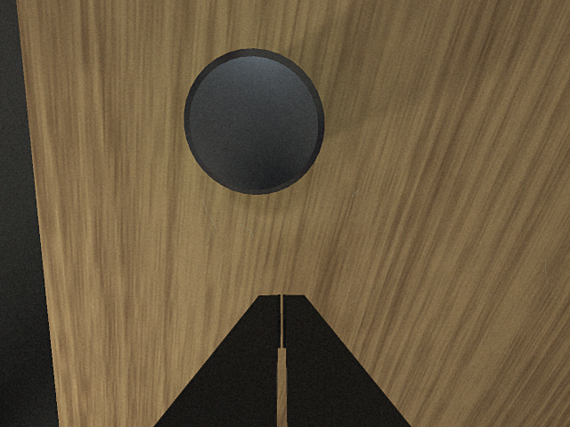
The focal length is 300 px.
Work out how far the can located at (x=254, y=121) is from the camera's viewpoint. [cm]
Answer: Around 15.1 cm.
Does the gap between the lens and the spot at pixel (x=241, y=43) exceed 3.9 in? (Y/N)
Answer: Y
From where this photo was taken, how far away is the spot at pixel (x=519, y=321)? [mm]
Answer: That's 337 mm.
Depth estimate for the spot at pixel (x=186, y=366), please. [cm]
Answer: About 35.1 cm.
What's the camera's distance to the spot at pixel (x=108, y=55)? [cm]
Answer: It's 23.6 cm away.
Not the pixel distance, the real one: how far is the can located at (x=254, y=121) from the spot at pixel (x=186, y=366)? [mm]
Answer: Close to 320 mm.
